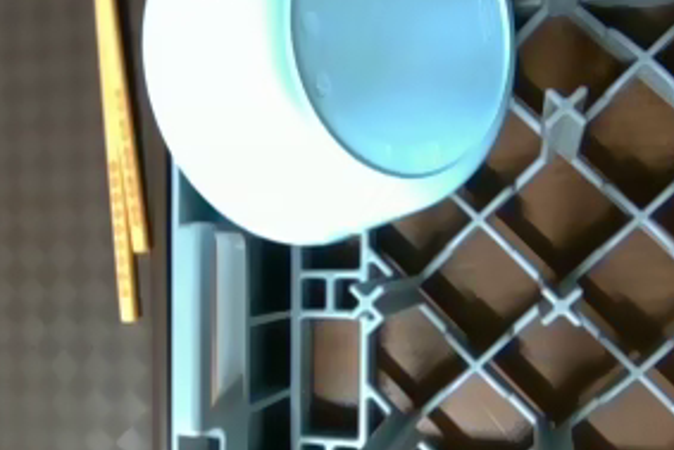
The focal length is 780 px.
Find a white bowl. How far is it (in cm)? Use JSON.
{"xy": [329, 8], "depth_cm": 19.7}
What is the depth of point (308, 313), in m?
0.31
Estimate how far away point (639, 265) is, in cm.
27.8
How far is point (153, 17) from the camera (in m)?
0.22
